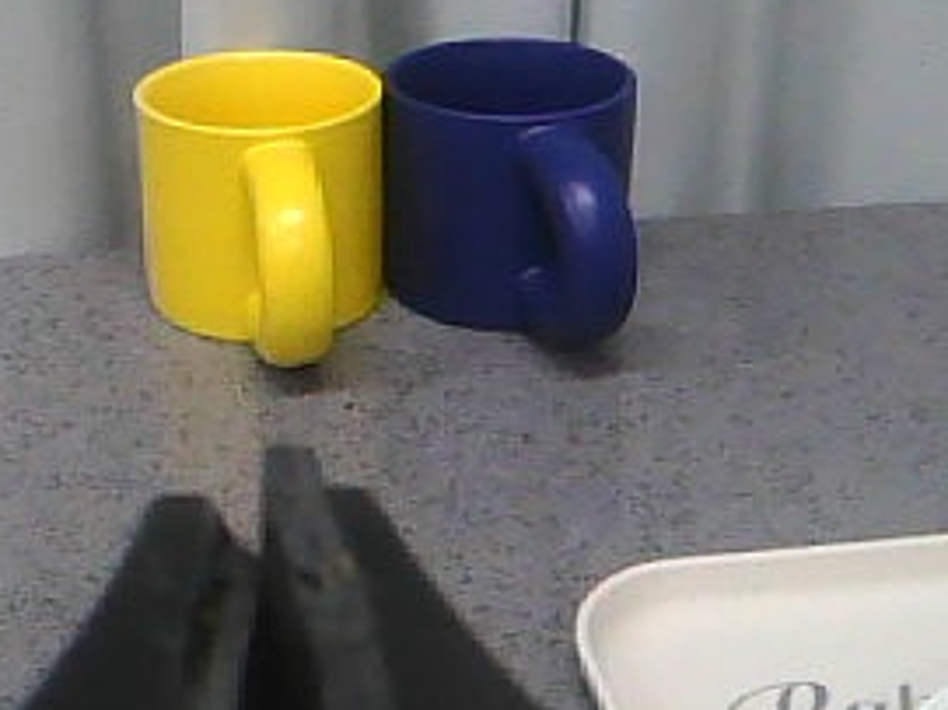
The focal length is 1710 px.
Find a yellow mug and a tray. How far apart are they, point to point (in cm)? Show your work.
Yellow mug: pixel (260, 138), depth: about 56.9 cm
Tray: pixel (750, 676), depth: about 42.5 cm
Gap in the image plane: about 18.4 cm
Depth gap = 56.9 - 42.5 = 14.4 cm
Straight-line distance = sqrt(gap in the image plane^2 + depth gap^2) = sqrt(18.4^2 + 14.4^2) = 23.4 cm
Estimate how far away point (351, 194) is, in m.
0.590
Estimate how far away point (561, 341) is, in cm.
57.7
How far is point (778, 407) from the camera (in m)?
0.545
